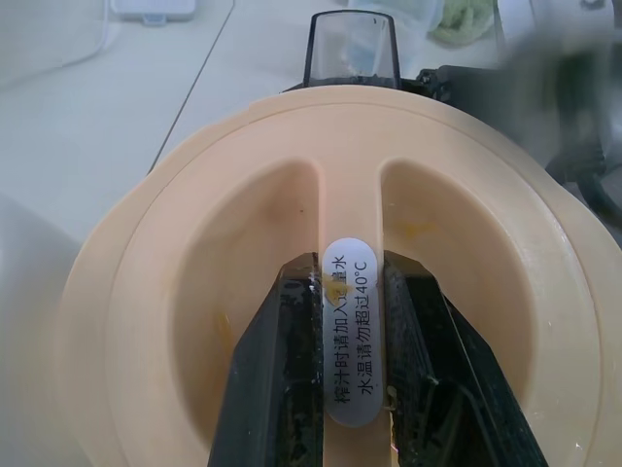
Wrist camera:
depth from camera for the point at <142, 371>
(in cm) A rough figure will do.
9cm.
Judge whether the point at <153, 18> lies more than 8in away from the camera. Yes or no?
Yes.
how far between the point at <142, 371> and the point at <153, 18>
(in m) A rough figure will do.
0.41m.
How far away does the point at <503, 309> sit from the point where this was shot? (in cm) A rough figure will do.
10cm.
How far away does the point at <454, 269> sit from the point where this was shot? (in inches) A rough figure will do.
4in.
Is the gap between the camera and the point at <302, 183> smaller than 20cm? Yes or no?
Yes.
